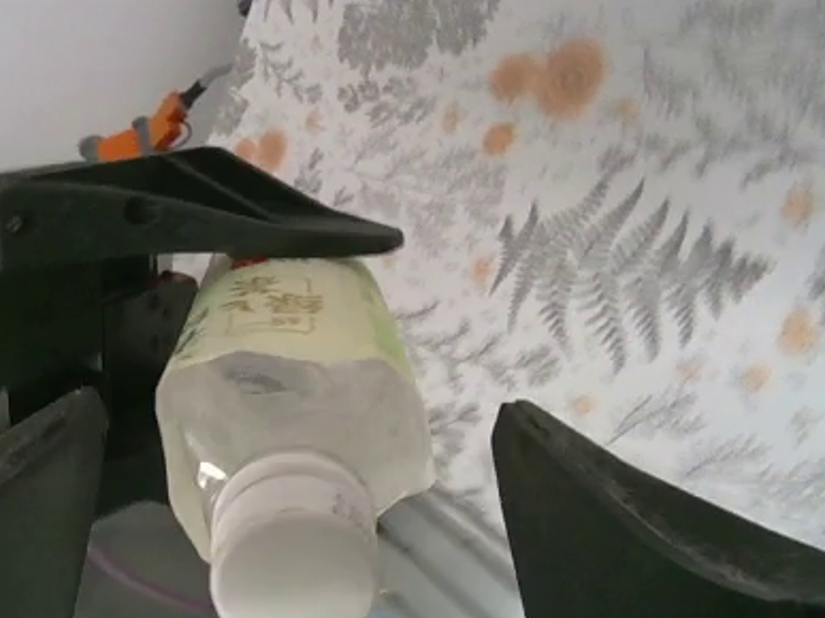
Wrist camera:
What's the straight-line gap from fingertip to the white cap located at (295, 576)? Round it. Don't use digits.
Three centimetres.
